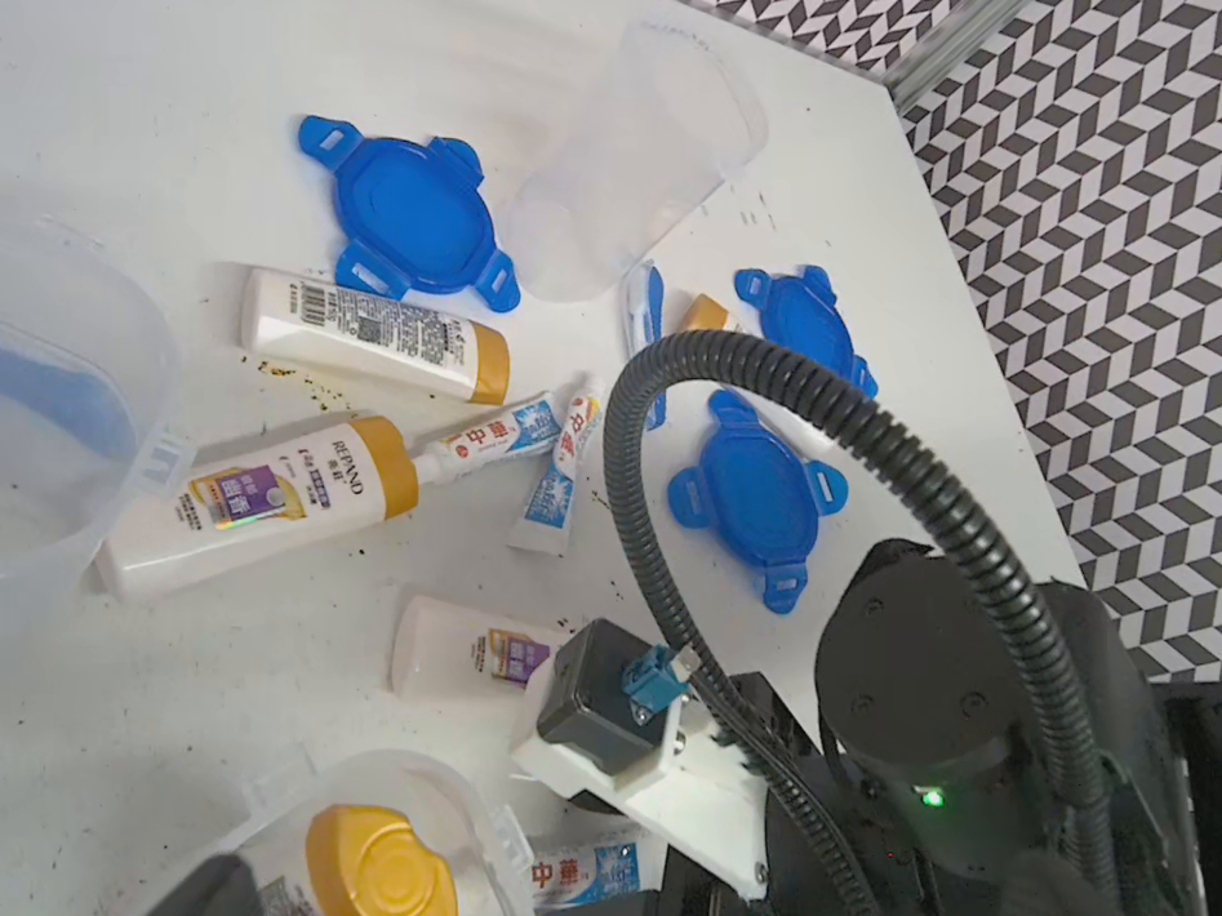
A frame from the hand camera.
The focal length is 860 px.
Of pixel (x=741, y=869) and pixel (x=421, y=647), pixel (x=741, y=869) is higher.
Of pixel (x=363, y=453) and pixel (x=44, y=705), pixel (x=44, y=705) is lower.
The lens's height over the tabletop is 13.6 in.
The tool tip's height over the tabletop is 10.1 in.
